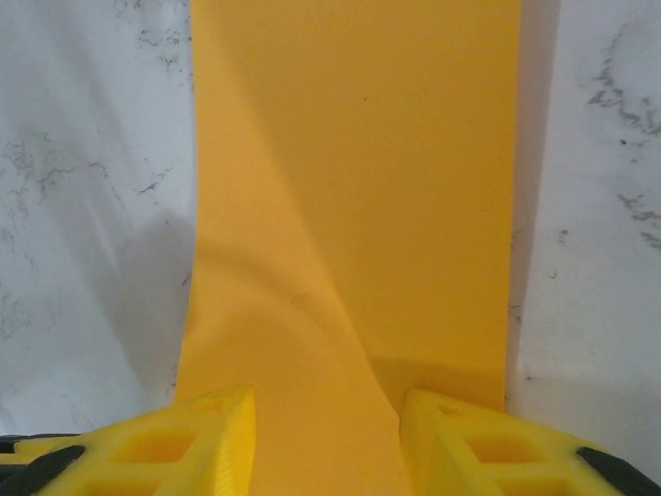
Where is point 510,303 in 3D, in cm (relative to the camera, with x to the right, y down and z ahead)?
(3.5, 1.0, 7.9)

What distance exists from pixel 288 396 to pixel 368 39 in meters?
0.092

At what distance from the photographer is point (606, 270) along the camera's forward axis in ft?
0.227

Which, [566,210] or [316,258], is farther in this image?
[316,258]

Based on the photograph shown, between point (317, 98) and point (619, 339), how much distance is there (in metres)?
0.079

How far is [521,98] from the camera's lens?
7.5cm

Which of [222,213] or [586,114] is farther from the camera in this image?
[222,213]

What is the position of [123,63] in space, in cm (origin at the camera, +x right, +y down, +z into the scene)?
(-8.1, -7.3, 15.7)

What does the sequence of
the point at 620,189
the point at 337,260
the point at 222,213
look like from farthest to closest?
1. the point at 222,213
2. the point at 337,260
3. the point at 620,189

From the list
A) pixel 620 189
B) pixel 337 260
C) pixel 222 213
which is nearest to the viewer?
pixel 620 189

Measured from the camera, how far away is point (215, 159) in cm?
12.1

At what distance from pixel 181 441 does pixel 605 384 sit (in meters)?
0.075

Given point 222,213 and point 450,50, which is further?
point 222,213

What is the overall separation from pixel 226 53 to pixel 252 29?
1.1 cm

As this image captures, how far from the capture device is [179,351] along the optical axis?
5.86 inches

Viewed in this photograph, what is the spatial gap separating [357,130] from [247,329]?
6.5cm

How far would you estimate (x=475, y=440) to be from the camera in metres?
0.069

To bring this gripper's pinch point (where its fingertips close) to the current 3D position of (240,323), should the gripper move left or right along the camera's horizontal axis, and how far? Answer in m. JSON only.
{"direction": "left", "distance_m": 0.028}

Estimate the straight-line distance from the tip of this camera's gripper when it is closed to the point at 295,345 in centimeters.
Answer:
2.2

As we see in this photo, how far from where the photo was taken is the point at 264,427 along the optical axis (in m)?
0.120

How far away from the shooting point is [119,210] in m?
0.168

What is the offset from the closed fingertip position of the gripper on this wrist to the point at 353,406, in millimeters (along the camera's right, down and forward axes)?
(5, 2, 7)

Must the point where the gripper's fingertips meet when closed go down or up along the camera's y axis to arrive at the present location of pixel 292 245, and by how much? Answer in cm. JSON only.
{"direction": "up", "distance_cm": 3.8}

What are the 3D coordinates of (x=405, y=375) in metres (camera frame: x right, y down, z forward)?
(0.017, 0.028, 0.091)

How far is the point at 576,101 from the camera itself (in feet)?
0.230

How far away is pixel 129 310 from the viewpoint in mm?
169
